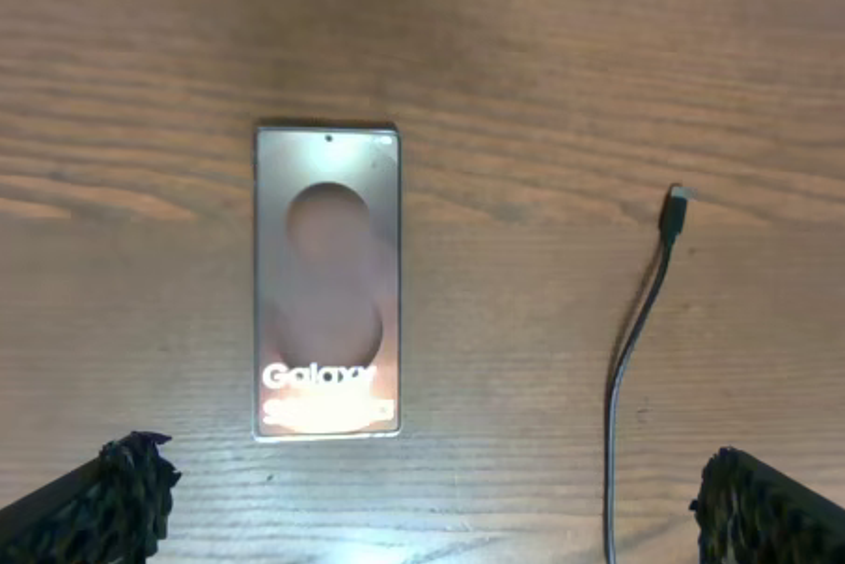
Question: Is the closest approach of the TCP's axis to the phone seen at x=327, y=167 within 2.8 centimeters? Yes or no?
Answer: no

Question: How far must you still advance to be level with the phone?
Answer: For the fingertips to be even with the phone, the arm must advance 24.0 centimeters.

